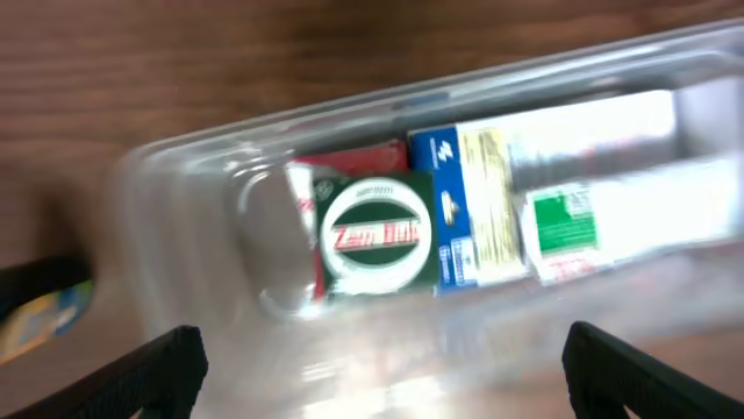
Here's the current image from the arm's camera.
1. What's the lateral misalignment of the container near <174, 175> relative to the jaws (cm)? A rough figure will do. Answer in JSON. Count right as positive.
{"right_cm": -13}
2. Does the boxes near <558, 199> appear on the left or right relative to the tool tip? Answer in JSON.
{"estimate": "right"}
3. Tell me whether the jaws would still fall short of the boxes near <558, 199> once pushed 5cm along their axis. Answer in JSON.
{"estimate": true}
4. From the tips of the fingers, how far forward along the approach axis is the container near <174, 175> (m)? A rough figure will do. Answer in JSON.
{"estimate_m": 0.16}
